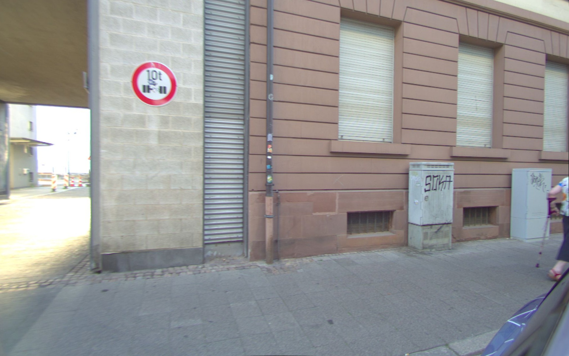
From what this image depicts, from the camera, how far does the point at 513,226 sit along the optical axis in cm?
633

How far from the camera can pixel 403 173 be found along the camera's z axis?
17.8 ft

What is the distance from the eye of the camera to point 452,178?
5.32 meters

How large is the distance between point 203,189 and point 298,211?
1.50 metres

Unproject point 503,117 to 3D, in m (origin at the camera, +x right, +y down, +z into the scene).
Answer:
(4.79, -1.17, 6.34)

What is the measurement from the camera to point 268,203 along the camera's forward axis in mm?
4406

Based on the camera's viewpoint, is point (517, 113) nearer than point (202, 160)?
No

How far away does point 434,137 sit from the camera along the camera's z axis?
5.67 m

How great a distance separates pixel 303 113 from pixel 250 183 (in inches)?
55.2

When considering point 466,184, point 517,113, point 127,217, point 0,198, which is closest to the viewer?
point 127,217

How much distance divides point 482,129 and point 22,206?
14.8 m

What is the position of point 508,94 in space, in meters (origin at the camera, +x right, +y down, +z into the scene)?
(4.87, -1.65, 6.30)

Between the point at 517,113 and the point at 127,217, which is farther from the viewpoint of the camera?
the point at 517,113

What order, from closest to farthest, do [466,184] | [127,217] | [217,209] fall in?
[127,217], [217,209], [466,184]

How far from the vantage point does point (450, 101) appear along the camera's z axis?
573cm

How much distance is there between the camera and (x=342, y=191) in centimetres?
496

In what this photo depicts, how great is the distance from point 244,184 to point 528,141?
255 inches

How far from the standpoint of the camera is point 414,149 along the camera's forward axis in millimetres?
5523

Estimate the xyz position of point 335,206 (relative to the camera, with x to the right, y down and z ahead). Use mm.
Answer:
(923, 518, 4910)

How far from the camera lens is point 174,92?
4.08 meters

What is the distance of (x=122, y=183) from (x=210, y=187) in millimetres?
1192

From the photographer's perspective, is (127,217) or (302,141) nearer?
(127,217)

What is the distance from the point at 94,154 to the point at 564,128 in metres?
10.2
